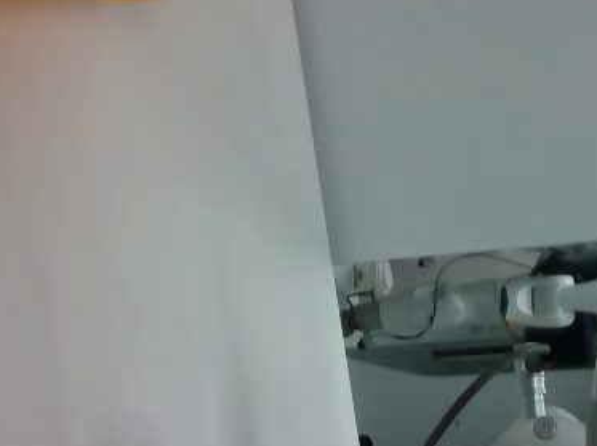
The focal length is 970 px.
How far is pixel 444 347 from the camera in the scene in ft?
6.700

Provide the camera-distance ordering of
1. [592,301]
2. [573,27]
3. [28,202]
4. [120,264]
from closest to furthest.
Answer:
[28,202] < [120,264] < [573,27] < [592,301]

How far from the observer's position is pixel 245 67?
0.645 m

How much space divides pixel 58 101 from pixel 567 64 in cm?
39.7

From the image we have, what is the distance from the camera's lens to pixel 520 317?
70.76 inches

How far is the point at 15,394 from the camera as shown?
0.391 metres

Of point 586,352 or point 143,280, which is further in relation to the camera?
point 586,352

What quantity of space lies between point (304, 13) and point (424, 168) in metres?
0.149

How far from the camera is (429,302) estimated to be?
6.084 ft

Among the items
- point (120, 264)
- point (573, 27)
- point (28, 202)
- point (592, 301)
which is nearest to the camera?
point (28, 202)

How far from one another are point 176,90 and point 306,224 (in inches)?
7.76

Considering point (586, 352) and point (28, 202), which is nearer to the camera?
point (28, 202)

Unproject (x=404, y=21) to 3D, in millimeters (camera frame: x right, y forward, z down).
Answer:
(79, 734, -150)

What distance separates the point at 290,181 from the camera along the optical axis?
2.284 ft

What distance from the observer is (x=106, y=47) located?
19.19 inches

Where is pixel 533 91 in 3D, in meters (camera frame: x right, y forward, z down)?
(0.172, 0.710, -0.096)

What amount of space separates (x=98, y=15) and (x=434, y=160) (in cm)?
33.2

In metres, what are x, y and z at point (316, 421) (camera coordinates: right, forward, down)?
(0.012, 0.692, 0.142)

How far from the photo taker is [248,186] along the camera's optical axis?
2.061ft

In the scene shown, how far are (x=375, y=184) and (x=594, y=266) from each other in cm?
127.9

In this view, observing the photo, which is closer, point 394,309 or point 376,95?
point 376,95

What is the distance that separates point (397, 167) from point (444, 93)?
6.7cm

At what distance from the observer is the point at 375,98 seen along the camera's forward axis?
751 mm
